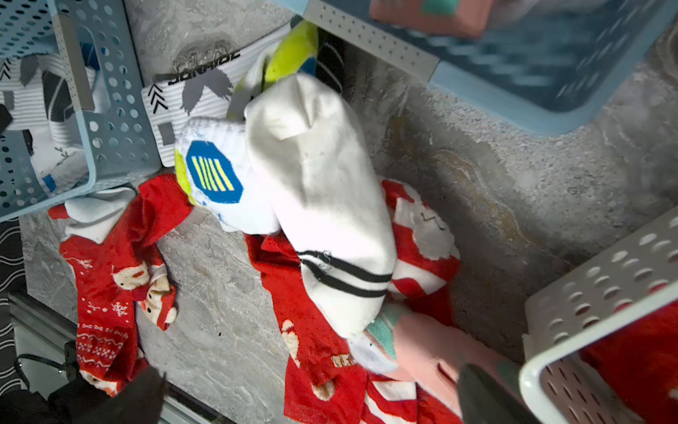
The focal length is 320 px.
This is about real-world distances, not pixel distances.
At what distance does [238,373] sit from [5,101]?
408 mm

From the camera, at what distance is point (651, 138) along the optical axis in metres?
0.199

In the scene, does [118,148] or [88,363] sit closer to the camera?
[118,148]

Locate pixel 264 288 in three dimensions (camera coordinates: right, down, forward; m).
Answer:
(-0.079, 0.073, 0.329)

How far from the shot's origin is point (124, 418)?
74 millimetres

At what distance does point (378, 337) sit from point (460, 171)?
123mm

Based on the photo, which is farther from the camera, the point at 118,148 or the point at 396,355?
the point at 118,148

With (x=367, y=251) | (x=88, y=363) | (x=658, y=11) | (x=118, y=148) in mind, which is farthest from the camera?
(x=88, y=363)

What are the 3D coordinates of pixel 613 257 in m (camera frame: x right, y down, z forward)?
(0.157, 0.024, 0.199)

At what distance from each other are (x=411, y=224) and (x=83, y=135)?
290 mm

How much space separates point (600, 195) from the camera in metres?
0.212

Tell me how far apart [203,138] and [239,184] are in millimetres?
39

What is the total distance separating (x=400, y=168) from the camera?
25.4 cm

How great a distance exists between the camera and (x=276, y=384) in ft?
1.131

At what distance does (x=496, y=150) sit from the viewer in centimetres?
22.8

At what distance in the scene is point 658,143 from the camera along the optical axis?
198 millimetres

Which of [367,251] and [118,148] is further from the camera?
[118,148]

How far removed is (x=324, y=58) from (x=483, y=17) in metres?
0.105

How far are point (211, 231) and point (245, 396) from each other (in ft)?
0.594

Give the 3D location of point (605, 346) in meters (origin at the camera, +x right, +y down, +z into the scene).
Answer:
(0.160, 0.075, 0.209)

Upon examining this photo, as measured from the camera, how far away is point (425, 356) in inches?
7.38

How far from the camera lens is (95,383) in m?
0.412

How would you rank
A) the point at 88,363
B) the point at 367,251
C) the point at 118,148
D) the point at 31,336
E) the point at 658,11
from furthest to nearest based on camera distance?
the point at 31,336 > the point at 88,363 > the point at 118,148 > the point at 367,251 > the point at 658,11
